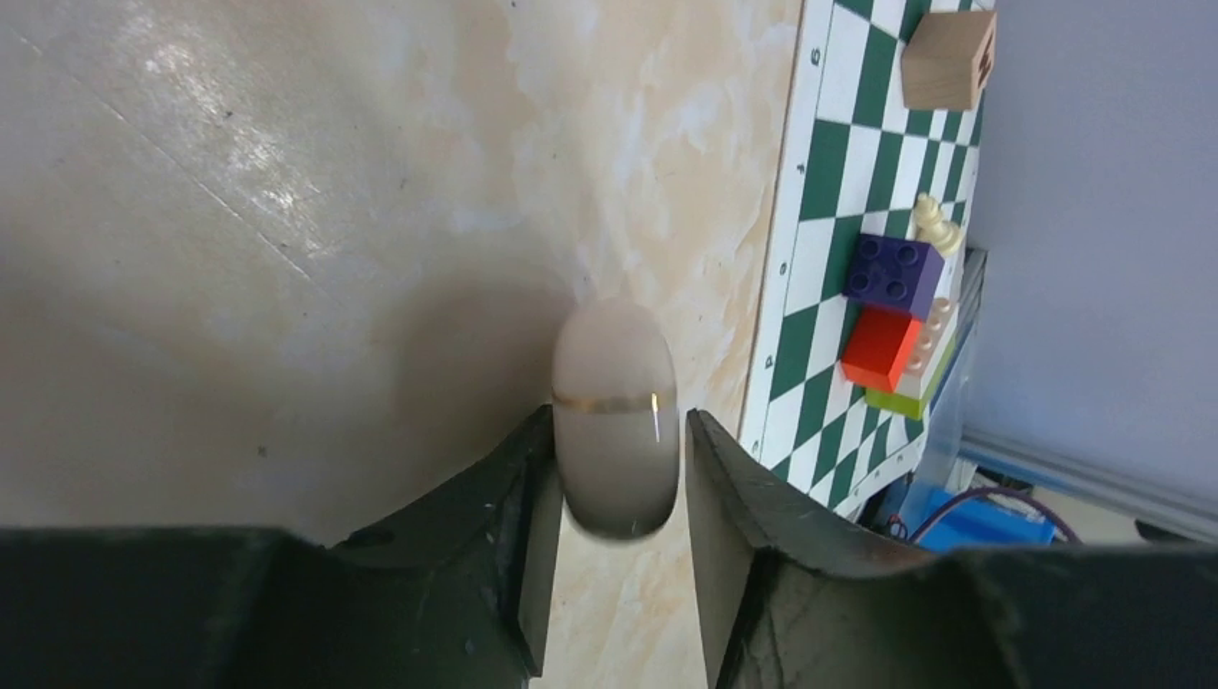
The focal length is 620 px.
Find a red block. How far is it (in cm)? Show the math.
Pixel: (885, 330)
Edge pixels: (851, 336), (907, 358)
Apparent size = sqrt((907 - 851)^2 + (358 - 336)^2) = 60 px
True size: about 2.9 cm
Depth = focal length * true size / apparent size = 620 * 2.9 / 60 = 30.0 cm
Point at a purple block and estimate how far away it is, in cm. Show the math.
Pixel: (894, 273)
Edge pixels: (853, 260), (935, 285)
Apparent size = sqrt((935 - 853)^2 + (285 - 260)^2) = 86 px
True size: about 4.0 cm
Depth = focal length * true size / apparent size = 620 * 4.0 / 86 = 28.8 cm
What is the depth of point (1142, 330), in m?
0.539
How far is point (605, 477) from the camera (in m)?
0.100
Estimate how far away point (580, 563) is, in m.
0.182
